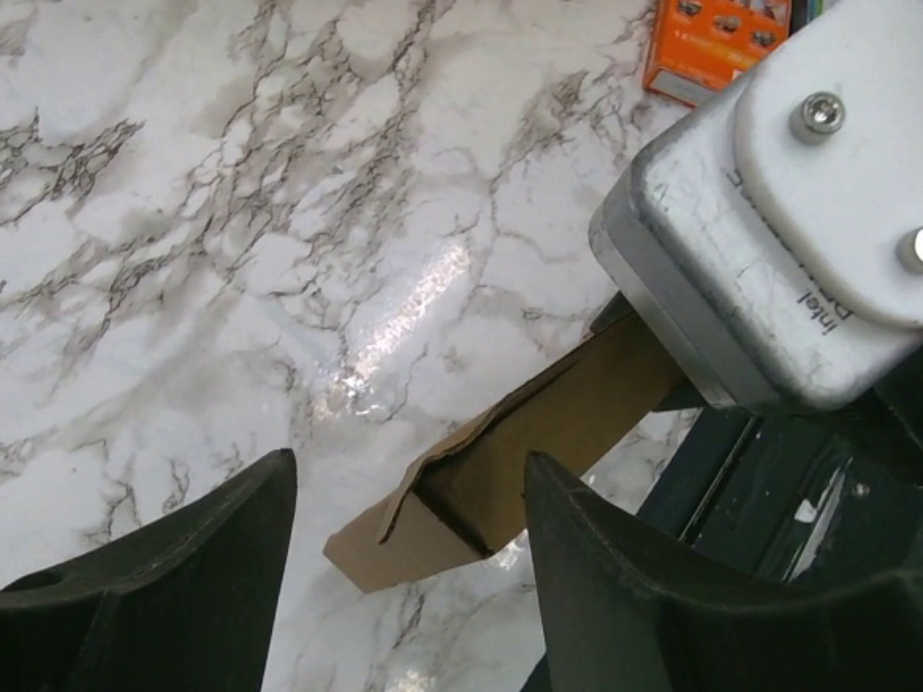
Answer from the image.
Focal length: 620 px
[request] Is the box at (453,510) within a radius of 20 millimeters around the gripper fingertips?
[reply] no
